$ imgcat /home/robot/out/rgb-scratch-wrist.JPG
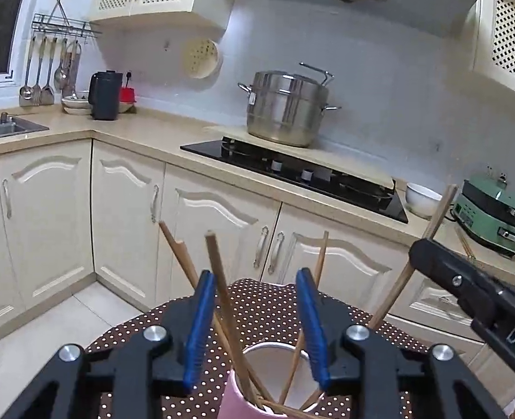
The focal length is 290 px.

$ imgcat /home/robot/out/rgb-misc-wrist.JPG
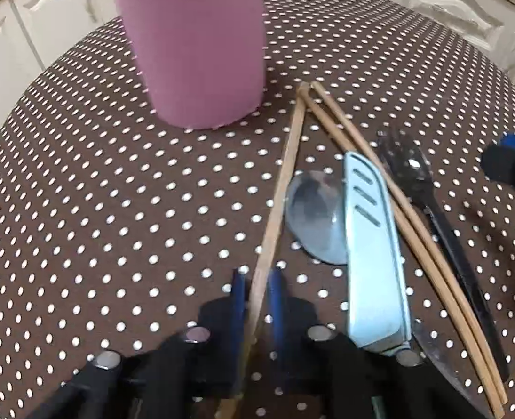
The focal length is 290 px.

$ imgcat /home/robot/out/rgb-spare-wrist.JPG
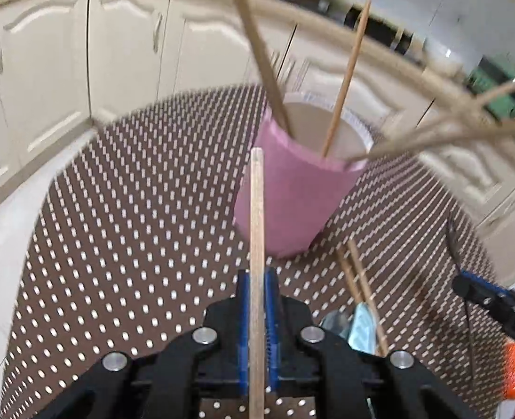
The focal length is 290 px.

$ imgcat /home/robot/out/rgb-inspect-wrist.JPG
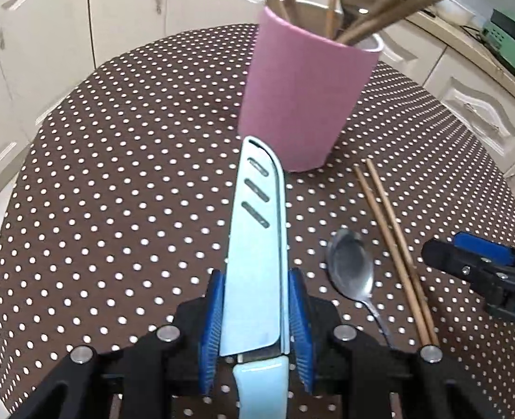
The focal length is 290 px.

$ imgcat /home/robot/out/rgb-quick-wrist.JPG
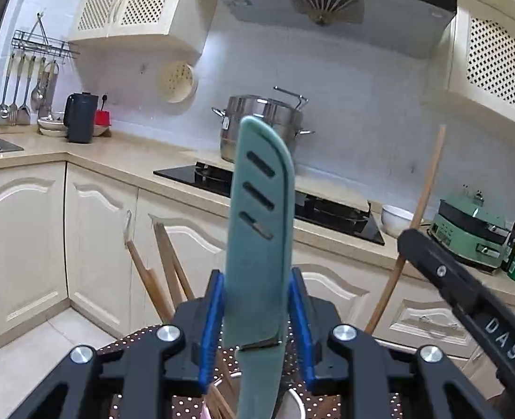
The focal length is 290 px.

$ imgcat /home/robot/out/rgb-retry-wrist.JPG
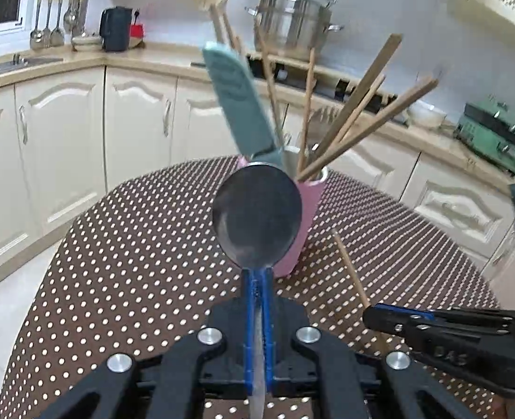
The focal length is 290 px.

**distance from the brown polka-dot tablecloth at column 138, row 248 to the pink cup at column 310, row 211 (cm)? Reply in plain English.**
Best guess: 17.7 cm.

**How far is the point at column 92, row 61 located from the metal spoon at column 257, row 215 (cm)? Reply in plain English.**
Around 118.7 cm, point to point.

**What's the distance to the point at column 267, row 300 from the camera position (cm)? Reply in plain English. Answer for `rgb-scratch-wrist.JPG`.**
Maybe 47.4 cm.

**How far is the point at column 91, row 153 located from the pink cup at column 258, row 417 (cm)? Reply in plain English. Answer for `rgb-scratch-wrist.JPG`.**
115.3 cm

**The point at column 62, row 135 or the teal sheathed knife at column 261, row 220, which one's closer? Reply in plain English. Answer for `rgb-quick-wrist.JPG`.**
I'd say the teal sheathed knife at column 261, row 220.

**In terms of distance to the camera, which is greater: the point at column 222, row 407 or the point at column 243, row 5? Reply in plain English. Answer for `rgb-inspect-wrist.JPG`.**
It's the point at column 243, row 5.

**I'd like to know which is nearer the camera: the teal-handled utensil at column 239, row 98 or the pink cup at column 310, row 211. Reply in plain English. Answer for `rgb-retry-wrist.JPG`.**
Closer: the teal-handled utensil

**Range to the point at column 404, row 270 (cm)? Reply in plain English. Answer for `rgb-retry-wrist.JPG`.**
33.7 cm or so.

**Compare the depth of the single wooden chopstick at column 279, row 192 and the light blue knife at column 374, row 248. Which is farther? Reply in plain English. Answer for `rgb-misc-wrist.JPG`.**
The single wooden chopstick is deeper.

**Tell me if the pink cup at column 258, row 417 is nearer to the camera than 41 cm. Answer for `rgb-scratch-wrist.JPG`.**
yes

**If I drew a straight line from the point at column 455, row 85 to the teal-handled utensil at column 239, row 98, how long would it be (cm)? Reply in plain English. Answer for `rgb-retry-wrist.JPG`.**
They're about 133.1 cm apart.

